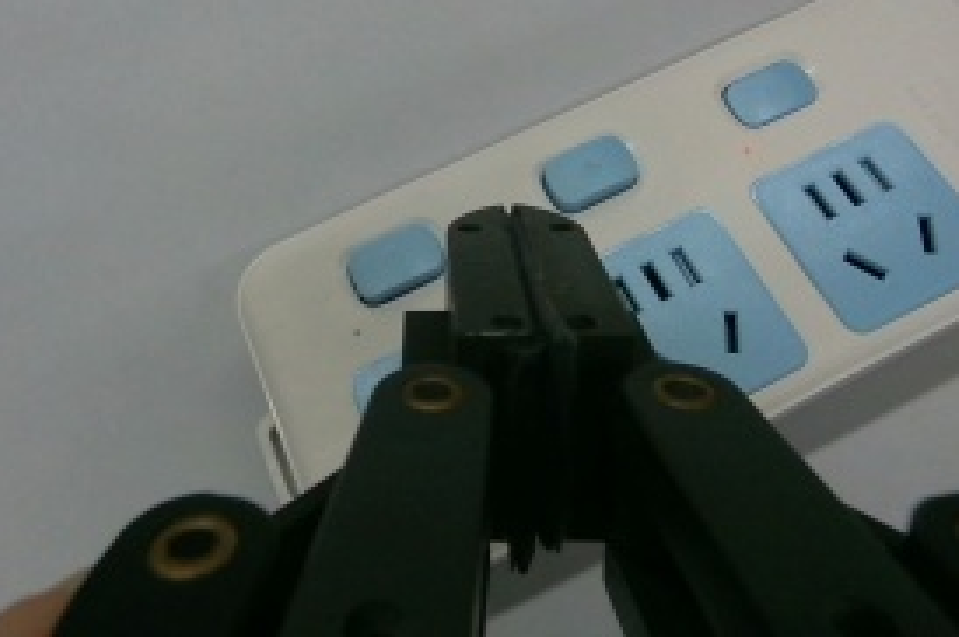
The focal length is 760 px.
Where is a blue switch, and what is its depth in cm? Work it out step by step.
Location: (397, 264)
Edge pixels: (384, 236), (409, 291)
Span in pixels = sqrt((409 - 384)^2 + (291 - 236)^2) = 60 px
Actual span ≈ 1.2 cm
Depth = focal length * actual span / span in pixels = 760 * 1.2 / 60 = 15.2 cm
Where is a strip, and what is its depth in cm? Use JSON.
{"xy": [911, 92], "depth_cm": 15.6}
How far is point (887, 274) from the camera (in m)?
0.140
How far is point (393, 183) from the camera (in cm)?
18.8
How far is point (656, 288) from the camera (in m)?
0.143
